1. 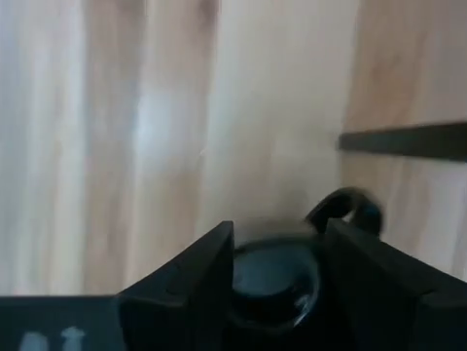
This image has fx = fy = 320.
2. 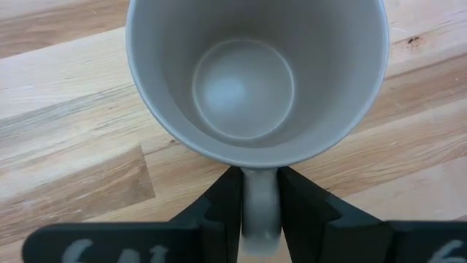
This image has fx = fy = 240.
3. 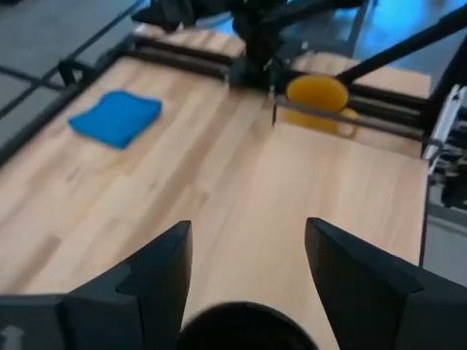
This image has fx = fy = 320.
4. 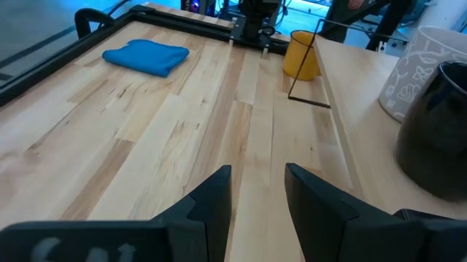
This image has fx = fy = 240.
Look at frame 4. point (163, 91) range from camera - 0.488 m
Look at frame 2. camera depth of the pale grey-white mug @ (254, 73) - 0.144 m
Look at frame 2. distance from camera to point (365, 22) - 0.093 m
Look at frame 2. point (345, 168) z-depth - 0.184 m
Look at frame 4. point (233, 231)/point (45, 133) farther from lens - Point (45, 133)
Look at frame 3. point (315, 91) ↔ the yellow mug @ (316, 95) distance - 0.007 m
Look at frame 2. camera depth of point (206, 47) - 0.138 m
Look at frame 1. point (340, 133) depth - 0.203 m
